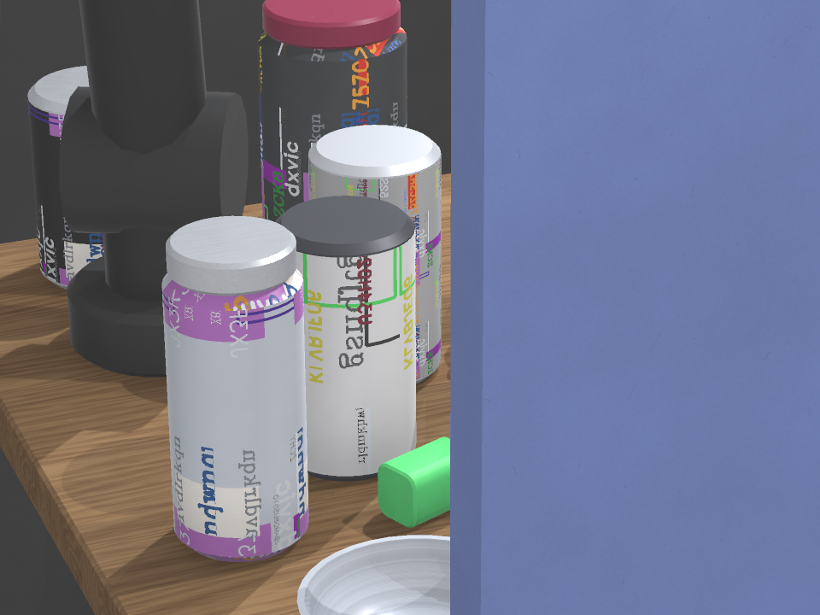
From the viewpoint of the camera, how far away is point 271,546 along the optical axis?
111.8 cm

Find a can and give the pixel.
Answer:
(356,332)

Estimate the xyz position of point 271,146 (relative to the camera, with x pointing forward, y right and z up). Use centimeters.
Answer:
(139.0, -7.7, 8.9)

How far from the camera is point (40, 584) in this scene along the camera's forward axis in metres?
1.810

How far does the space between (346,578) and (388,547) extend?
24 millimetres

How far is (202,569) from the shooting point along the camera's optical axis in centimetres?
111.8

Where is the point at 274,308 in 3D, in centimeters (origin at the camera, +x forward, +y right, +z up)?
(107.3, -5.8, -0.1)

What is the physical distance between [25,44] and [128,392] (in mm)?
441

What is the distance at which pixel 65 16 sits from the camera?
5.415 ft

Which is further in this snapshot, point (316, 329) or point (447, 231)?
point (447, 231)

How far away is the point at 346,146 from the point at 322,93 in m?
0.114

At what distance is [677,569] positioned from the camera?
2.188ft

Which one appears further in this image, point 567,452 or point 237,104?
point 237,104

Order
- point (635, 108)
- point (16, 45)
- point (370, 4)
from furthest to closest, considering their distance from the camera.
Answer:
point (16, 45), point (370, 4), point (635, 108)

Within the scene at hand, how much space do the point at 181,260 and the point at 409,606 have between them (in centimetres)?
17.7

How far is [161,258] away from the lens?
1.285 metres

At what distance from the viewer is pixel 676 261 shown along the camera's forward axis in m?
0.628

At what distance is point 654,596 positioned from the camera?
66.8 centimetres
